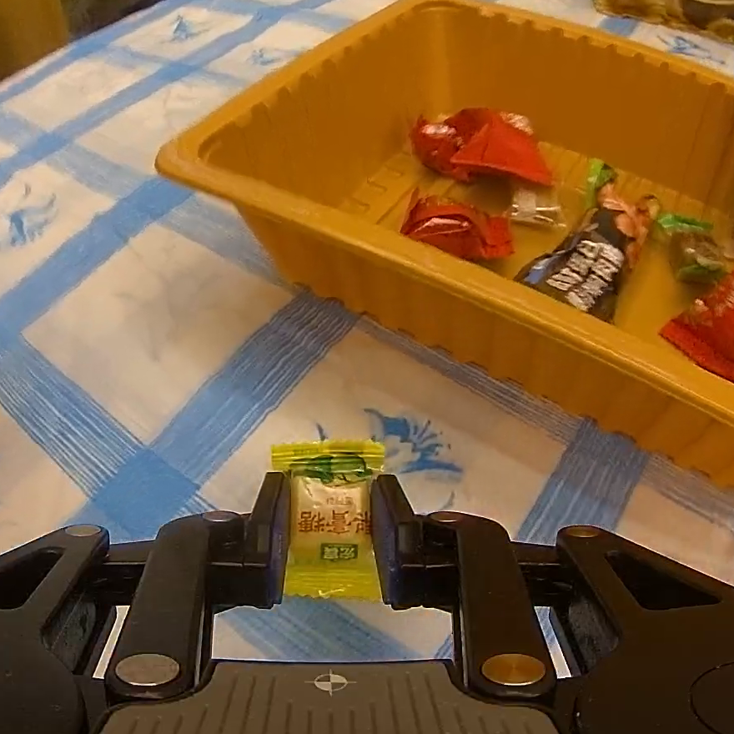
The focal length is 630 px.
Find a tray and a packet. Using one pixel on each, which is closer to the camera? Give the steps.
Tray: pixel (310, 156), depth ≈ 26.2 cm
Packet: pixel (329, 563), depth ≈ 12.9 cm
Compare the depths: 12.9 < 26.2
Answer: packet
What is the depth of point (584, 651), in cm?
7.0
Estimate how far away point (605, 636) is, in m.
0.065
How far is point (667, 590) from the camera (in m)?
0.071
